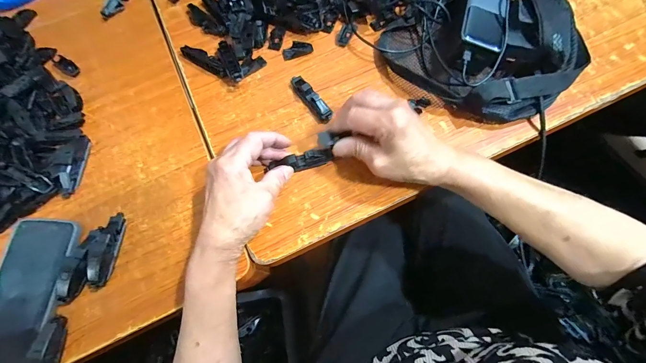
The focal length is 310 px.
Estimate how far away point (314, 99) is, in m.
0.386
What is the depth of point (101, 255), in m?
0.331
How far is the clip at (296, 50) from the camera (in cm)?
42.9
